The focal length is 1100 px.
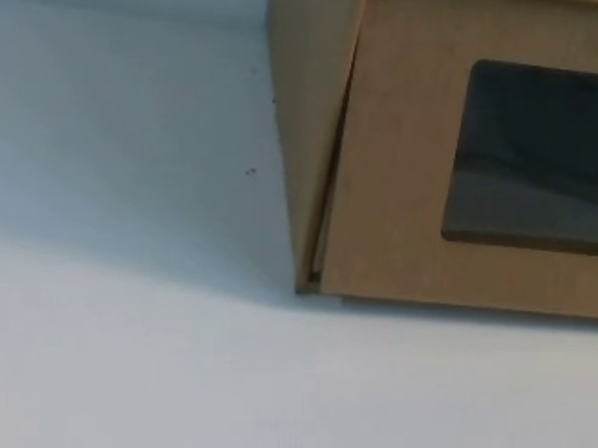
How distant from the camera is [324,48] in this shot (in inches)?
17.94

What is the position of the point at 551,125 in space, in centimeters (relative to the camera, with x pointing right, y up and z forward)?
(9.9, 3.9, 43.0)

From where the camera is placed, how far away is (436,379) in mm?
417

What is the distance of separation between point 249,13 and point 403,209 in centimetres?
32.3

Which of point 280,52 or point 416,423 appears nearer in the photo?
point 416,423

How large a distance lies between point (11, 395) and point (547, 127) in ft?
0.728

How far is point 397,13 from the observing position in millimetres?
401

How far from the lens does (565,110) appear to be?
1.404 ft

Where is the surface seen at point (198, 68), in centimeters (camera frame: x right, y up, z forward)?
(-5.9, 9.1, 65.5)

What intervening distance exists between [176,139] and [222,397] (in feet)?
0.685

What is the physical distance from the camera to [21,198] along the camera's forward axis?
1.596 feet

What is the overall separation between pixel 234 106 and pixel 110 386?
26.4 centimetres

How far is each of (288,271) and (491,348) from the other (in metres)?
0.091

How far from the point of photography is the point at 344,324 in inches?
17.35

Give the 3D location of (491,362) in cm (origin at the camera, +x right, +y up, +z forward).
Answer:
(7.6, -5.5, 43.3)

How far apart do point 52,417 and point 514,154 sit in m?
0.201

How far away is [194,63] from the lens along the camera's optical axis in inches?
26.10

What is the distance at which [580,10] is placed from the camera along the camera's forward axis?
404 mm

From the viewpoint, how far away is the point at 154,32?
27.52 inches

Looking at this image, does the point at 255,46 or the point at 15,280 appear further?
the point at 255,46

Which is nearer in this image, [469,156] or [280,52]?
[469,156]
